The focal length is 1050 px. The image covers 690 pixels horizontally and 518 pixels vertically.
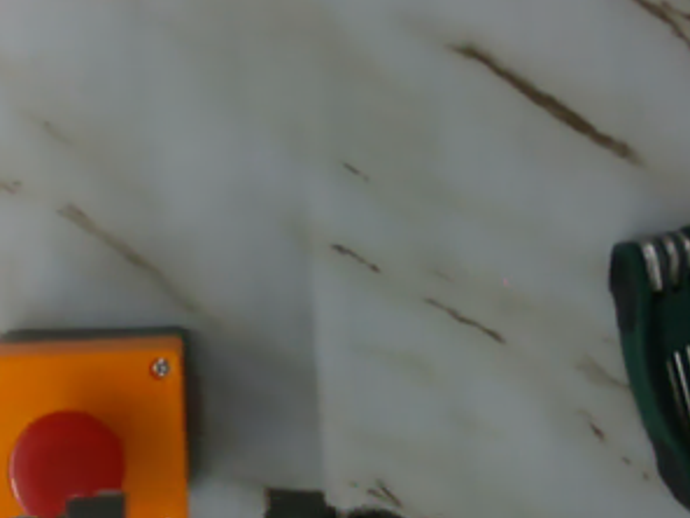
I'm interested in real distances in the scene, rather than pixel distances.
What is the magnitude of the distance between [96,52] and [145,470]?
0.169 meters

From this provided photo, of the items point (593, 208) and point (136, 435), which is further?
point (593, 208)

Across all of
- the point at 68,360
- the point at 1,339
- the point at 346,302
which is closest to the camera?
the point at 68,360

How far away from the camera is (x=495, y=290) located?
0.444 meters

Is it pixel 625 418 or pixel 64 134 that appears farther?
pixel 625 418

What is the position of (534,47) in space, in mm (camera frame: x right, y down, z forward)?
(77, -86, 439)

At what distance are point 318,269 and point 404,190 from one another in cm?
4.8

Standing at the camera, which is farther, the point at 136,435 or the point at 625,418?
the point at 625,418

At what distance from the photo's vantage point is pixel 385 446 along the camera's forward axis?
44.3 cm

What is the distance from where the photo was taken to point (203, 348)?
43.1 centimetres

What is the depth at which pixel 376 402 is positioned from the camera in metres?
0.441

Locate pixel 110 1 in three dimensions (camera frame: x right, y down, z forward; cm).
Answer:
(-9.5, -10.5, 41.6)

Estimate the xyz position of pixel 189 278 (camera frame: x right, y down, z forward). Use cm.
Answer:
(-6.3, 0.8, 42.8)

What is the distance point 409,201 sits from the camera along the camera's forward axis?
1.433 feet

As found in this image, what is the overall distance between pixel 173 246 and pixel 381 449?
12.0cm

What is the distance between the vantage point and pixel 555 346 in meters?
0.448

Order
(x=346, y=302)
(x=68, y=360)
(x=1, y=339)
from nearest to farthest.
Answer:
(x=68, y=360) < (x=1, y=339) < (x=346, y=302)

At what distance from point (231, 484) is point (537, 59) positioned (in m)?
0.214

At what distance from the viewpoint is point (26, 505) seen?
1.111ft

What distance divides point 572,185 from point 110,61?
195 millimetres

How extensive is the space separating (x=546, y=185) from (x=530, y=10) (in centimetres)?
7.1

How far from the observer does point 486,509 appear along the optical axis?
45.0cm

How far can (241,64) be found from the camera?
0.424 meters
